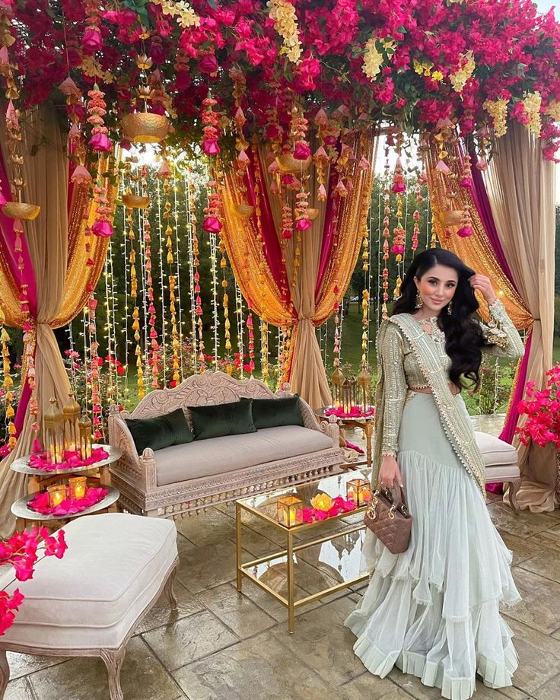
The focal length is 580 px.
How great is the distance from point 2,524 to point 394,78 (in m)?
3.79

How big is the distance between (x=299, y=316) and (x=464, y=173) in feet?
5.60

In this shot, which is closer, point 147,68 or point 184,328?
point 147,68

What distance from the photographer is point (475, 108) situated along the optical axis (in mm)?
4078

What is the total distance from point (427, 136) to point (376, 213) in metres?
3.17

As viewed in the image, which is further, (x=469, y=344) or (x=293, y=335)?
(x=293, y=335)

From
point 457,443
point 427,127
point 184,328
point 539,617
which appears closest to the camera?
point 457,443

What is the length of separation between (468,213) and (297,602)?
10.4 feet

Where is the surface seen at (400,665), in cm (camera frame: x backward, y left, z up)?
(-235, -49, -127)

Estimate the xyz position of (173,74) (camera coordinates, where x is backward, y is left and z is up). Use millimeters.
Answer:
(-3529, 644, 1668)

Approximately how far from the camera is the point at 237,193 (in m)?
4.50

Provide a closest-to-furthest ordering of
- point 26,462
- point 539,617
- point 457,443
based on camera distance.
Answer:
1. point 457,443
2. point 539,617
3. point 26,462

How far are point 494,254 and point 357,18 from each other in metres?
2.19

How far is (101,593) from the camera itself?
209 cm

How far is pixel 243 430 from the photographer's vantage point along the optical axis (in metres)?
4.25

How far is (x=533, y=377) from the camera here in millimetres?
4379

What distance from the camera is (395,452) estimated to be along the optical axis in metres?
2.34

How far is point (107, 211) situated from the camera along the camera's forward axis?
3.05 metres

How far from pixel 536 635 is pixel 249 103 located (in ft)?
11.7

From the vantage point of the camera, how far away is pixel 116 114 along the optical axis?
12.4ft

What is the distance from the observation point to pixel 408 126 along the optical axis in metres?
4.17

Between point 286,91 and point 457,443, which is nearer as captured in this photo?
point 457,443

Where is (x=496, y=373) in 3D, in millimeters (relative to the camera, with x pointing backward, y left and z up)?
(-7105, -2643, -283)
